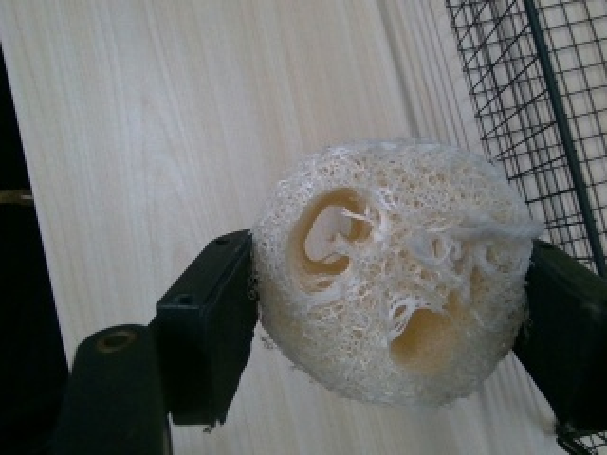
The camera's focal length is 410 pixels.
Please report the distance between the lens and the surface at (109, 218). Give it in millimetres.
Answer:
229 millimeters
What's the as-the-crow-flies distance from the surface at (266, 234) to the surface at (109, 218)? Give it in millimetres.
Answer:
168 millimeters
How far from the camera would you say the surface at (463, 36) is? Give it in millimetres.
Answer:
223 millimeters
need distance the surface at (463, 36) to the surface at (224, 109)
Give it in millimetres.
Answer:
139 millimeters
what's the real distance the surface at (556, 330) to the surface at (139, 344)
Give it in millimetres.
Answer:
72 millimeters
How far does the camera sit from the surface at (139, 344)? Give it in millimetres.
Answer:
66 millimeters
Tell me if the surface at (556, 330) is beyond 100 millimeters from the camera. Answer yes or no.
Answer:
no
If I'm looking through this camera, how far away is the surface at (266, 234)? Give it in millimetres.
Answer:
91 millimeters
